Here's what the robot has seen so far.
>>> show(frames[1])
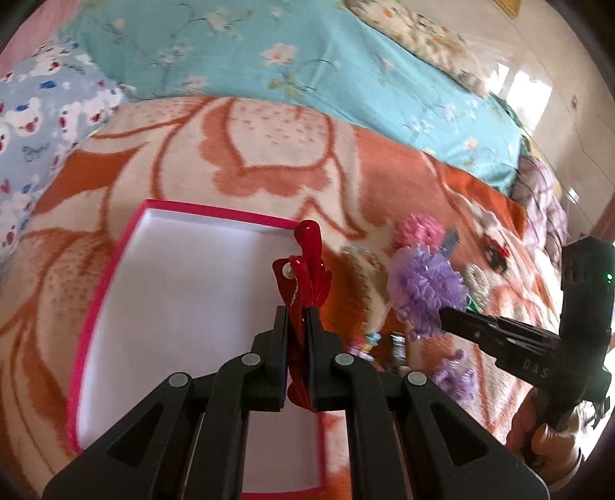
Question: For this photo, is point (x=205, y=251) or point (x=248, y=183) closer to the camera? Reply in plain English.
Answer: It's point (x=205, y=251).

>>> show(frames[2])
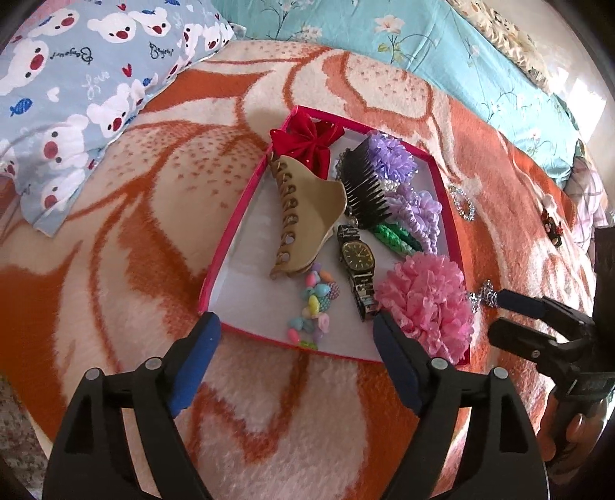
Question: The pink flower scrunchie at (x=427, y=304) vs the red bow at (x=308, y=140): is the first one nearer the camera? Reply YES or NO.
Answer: YES

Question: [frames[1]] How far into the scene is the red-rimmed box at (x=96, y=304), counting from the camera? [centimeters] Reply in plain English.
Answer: It's roughly 15.8 centimetres from the lens.

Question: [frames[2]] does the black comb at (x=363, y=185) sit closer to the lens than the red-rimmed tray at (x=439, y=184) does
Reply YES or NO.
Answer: YES

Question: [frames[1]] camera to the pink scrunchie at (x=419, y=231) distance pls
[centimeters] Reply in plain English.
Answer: Close to 33.0 centimetres.

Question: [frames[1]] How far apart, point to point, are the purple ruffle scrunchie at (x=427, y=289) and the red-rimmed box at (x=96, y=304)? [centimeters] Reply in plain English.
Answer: My estimate is 28.7 centimetres.

